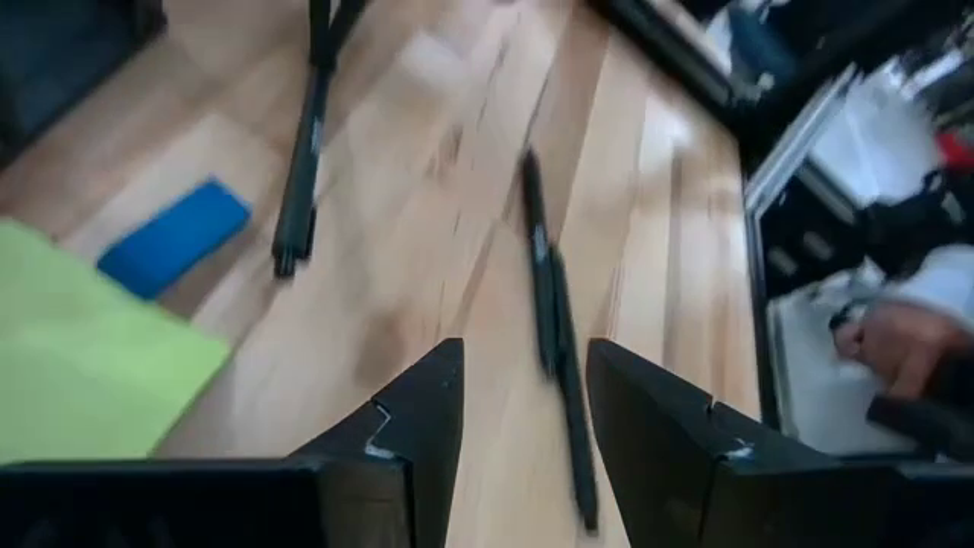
Operator: Calculate the end-effector-frame translation, excluding approach, that aligns the gripper with the small blue block. I need it in cm. Reply in plain English.
Robot: 12.3 cm to the left and 0.6 cm up, roughly.
Operator: If the hand keeps moving straight where it points, how far until the fingertips are level with the small blue block? I need it in cm. Reply in plain English.
Robot: 5.8 cm.
